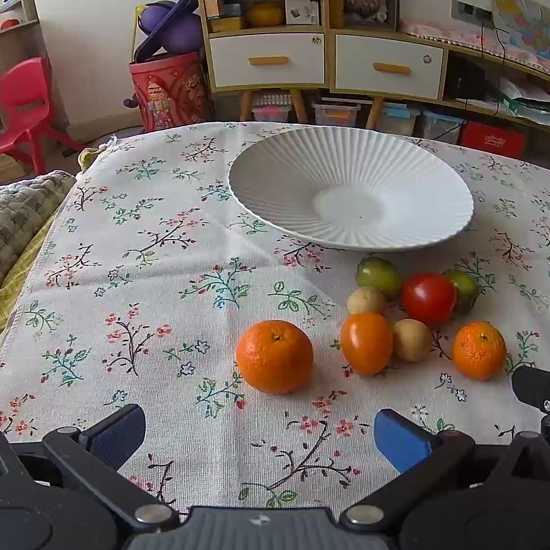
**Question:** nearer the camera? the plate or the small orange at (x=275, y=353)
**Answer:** the small orange

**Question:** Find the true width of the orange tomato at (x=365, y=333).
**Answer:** 30 mm

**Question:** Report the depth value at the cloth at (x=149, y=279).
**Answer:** 266 mm

